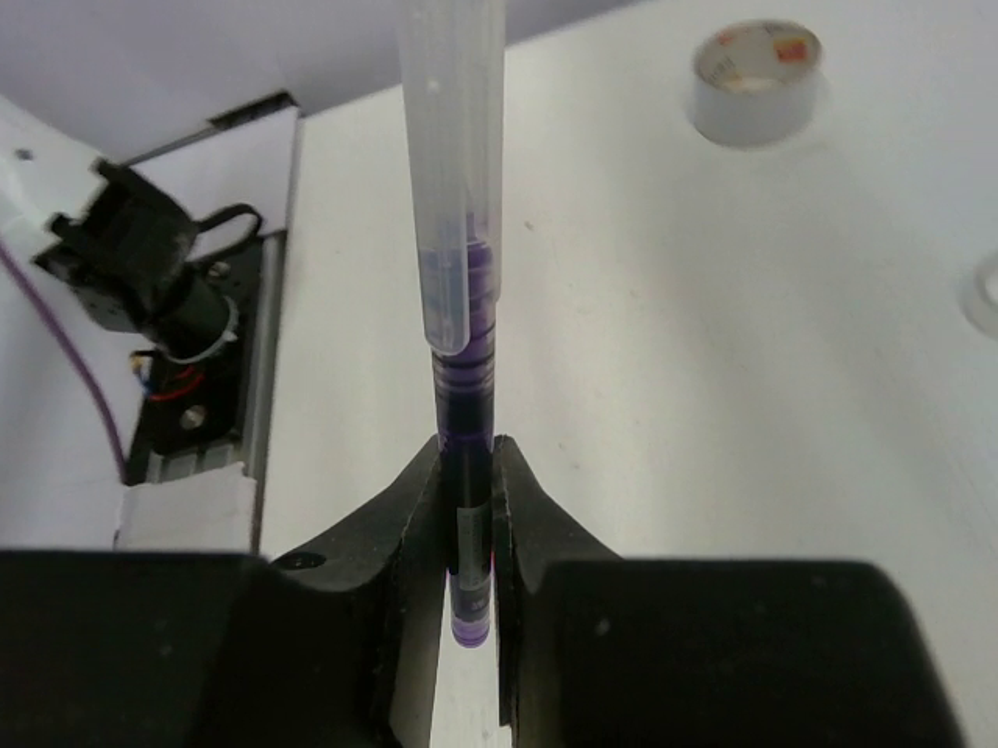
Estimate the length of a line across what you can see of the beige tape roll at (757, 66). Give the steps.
Physical size ~ 8.2 cm
Edge pixels: (694, 81), (817, 85)
Size in the image = sqrt((817 - 694)**2 + (85 - 81)**2) = 123 px
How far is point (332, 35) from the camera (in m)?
0.62
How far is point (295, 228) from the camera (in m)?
0.55
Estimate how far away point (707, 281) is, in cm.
39.3
